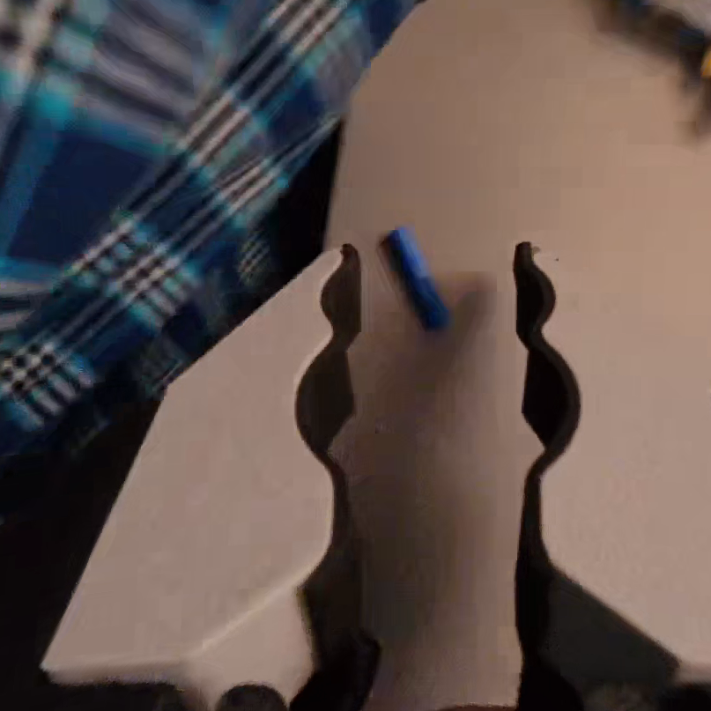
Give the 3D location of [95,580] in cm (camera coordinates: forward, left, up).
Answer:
(7.4, 2.5, -2.2)

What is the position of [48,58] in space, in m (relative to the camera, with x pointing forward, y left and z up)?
(0.059, 0.024, 0.024)

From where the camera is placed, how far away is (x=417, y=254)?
158mm

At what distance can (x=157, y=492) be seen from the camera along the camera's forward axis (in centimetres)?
8.3

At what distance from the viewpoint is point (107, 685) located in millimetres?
66

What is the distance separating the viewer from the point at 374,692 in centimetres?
15.5

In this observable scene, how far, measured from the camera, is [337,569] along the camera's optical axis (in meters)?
0.074

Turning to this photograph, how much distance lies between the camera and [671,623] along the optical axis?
0.064 m

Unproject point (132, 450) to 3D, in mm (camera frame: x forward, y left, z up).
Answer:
(89, 25, -11)

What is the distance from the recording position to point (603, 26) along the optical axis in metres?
0.166

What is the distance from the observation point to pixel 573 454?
0.082m

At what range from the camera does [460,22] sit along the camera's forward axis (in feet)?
0.541
